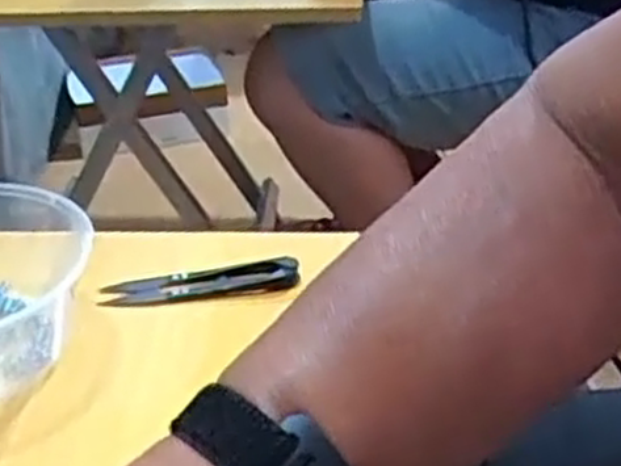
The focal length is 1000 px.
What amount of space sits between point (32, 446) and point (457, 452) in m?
0.20

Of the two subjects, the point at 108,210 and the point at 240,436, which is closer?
the point at 240,436

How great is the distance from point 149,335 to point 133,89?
2.948 feet

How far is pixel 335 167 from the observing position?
3.626 feet

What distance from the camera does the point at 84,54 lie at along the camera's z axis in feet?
4.08

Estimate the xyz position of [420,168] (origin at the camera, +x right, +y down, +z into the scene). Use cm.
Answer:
(11.9, -7.1, 112.0)

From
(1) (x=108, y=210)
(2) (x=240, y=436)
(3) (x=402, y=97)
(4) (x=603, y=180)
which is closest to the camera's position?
(2) (x=240, y=436)

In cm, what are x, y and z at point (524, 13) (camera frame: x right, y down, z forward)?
(22.3, -23.2, 107.8)

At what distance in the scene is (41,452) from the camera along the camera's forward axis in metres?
0.42

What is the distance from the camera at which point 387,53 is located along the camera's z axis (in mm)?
1056

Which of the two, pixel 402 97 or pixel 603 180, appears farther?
pixel 402 97

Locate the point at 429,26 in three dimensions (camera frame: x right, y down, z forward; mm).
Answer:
(125, -219, 1075)

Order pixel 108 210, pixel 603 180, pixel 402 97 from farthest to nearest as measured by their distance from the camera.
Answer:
pixel 108 210 → pixel 402 97 → pixel 603 180

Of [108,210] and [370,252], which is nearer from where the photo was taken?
[370,252]

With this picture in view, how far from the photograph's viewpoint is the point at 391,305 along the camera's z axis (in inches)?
11.86

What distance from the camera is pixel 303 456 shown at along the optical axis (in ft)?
0.92

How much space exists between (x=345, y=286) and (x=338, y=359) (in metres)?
0.03

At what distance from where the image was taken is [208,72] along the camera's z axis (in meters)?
2.04

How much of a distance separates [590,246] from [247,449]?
119 millimetres

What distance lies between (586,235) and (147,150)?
0.99 m

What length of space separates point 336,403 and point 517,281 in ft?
0.21

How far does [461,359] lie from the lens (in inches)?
11.78

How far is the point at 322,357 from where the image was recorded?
298mm
